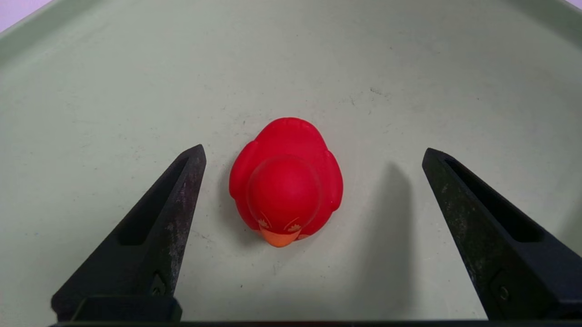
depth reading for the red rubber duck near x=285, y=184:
9.4 cm.
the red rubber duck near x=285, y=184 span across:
4.4 cm.
